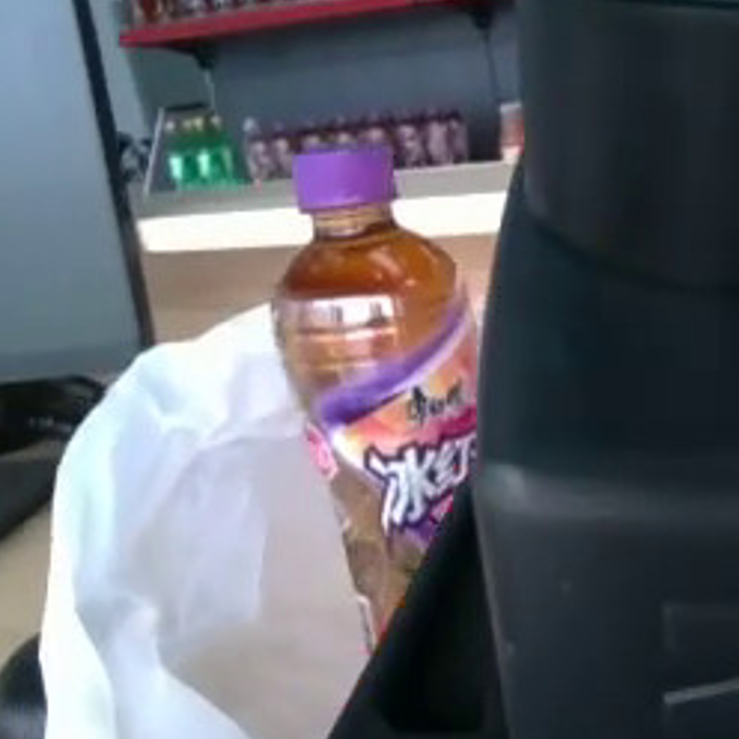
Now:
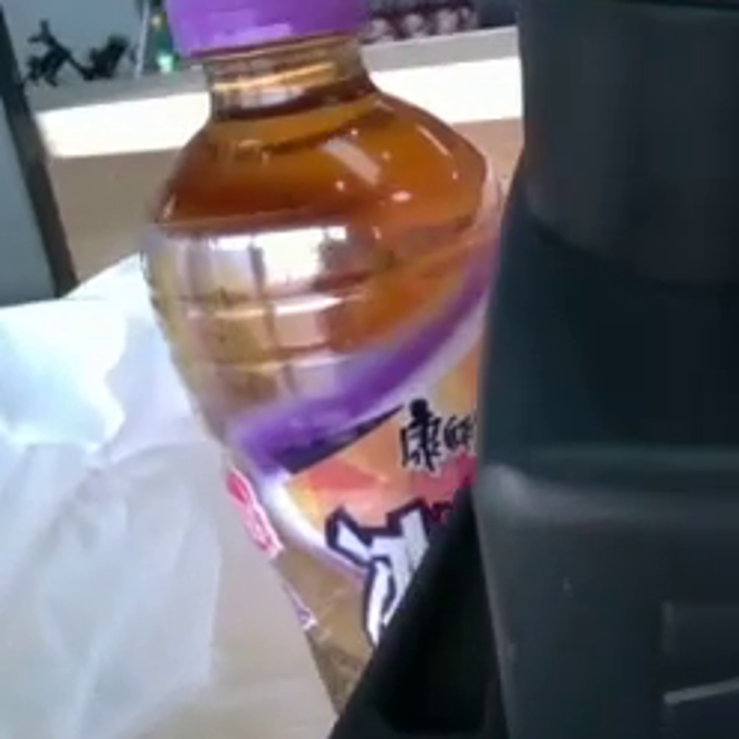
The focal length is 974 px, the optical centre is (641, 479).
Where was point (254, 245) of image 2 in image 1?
[334, 304]
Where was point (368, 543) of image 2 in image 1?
[386, 465]
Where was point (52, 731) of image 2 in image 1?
[180, 600]
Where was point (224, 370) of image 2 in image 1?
[313, 368]
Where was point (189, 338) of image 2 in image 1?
[294, 351]
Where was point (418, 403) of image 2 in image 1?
[416, 387]
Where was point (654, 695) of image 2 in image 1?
on the gripper
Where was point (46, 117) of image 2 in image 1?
[142, 224]
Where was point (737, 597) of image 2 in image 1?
on the gripper
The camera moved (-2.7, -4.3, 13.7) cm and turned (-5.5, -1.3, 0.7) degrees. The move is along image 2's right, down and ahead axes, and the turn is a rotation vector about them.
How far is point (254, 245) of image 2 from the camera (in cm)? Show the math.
In image 1: (334, 304)
Lens distortion: small
Without the rotation = (334, 304) rotated by (5.5, 1.3, -0.7) degrees = (349, 211)
Parallax in x = 349 − 254 = 95 px
Pixels from centre = 349 − 641 = -292 px
Depth = (focal length × move right − pixels from centre × move ahead) / parallax = (974 × (-2.7) − (-292) × 13.7) / 95 = (-2629.8 − (-4000.4)) / 95 = 1370.6 / 95 = 14.4 cm
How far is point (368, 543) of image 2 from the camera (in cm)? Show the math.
In image 1: (386, 465)
Lens distortion: small
Without the rotation = (386, 465) rotated by (5.5, 1.3, -0.7) degrees = (407, 374)
Parallax in y = 374 − 543 = -169 px
Pixels from centre = 374 − 479 = -105 px
Depth = (focal length × move down − pixels from centre × move ahead) / parallax = (974 × (-4.3) − (-105) × 13.7) / (-169) = (-4188.2 − (-1438.5)) / (-169) = -2749.7 / (-169) = 16.3 cm
